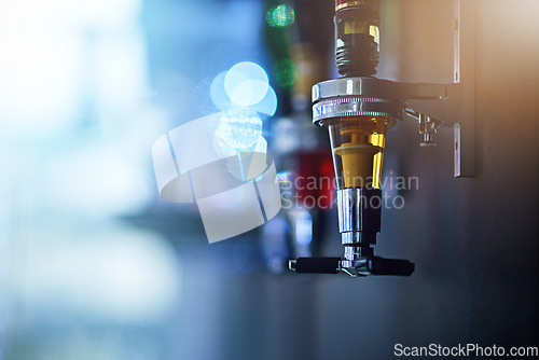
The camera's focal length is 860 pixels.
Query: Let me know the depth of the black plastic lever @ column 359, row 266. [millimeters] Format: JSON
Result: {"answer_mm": 548}
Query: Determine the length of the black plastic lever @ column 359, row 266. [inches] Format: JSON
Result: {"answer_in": 3.1}
